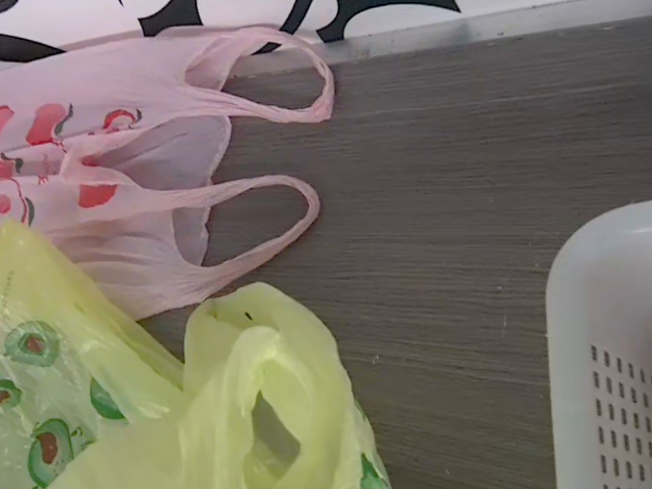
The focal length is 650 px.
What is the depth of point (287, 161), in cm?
51.4
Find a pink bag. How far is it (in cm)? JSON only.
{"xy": [96, 132], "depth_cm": 60.4}
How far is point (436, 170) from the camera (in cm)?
44.2
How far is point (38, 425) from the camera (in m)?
0.550
